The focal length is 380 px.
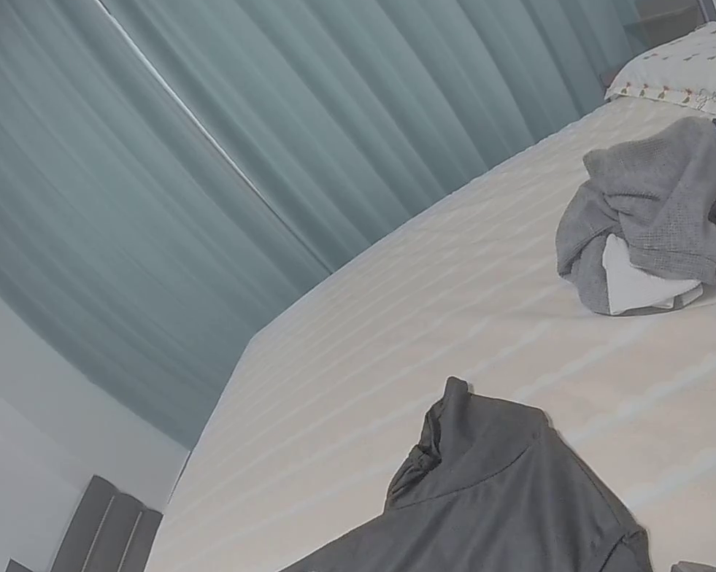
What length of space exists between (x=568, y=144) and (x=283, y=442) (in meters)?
0.961

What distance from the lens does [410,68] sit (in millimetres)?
1346

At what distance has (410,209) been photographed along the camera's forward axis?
61.84 inches

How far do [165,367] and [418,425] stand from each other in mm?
2060

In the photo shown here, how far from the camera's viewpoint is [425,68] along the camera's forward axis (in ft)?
4.388

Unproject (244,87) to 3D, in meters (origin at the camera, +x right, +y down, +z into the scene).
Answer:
(-0.453, -0.748, 1.451)

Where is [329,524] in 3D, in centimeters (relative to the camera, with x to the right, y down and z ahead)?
(-4.8, 26.9, 39.5)

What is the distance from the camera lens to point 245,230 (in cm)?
170.2

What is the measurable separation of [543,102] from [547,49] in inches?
7.88

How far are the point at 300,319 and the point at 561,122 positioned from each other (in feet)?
3.943

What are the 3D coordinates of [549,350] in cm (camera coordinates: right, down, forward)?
(19.9, 6.3, 36.1)

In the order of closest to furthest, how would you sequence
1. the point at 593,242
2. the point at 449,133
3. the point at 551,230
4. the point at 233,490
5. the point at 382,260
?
1. the point at 593,242
2. the point at 551,230
3. the point at 233,490
4. the point at 382,260
5. the point at 449,133

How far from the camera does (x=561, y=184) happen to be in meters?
0.694

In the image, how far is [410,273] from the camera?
33.48 inches

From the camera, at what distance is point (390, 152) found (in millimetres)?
1490

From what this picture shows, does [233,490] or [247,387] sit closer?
[233,490]

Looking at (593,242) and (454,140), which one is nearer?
(593,242)

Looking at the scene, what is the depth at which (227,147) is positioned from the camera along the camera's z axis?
5.105 feet

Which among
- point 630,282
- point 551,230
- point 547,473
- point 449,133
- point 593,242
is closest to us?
point 547,473

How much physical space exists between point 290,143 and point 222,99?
31.9cm

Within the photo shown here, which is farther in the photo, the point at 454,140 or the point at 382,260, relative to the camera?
the point at 454,140

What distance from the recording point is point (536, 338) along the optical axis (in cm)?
39.0

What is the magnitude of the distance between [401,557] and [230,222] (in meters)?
1.607
